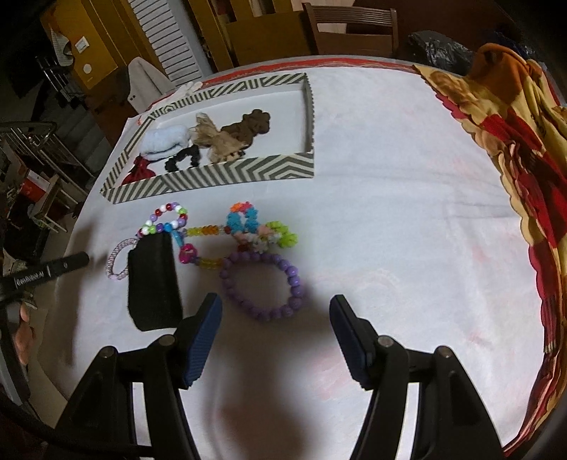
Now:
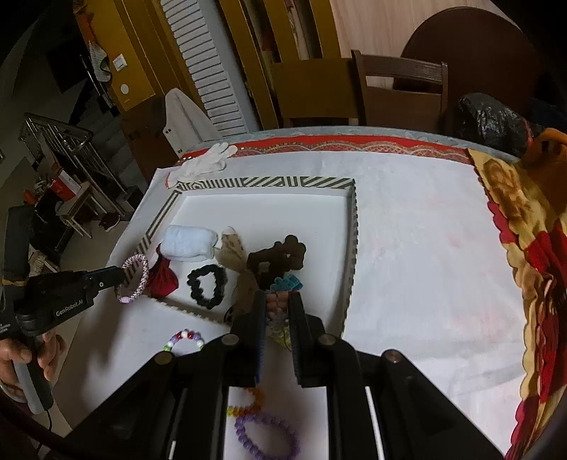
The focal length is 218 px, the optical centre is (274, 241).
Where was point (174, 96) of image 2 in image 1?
[137, 63]
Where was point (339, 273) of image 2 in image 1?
[304, 129]
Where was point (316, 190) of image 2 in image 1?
[275, 88]
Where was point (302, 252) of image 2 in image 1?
[267, 118]
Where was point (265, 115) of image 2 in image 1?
hidden
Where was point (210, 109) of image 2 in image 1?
[171, 73]
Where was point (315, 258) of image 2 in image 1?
[281, 124]
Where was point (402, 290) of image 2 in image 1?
[365, 135]
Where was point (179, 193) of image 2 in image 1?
[152, 119]
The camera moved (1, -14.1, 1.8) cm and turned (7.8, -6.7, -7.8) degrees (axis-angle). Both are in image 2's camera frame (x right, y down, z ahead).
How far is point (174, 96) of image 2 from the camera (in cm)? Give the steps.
Same point in image 1: (137, 63)
Lens distortion: too large to triangulate
Depth ≈ 73.0 cm
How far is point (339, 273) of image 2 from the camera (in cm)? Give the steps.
Same point in image 1: (304, 129)
Lens distortion: too large to triangulate
Depth ≈ 24.9 cm
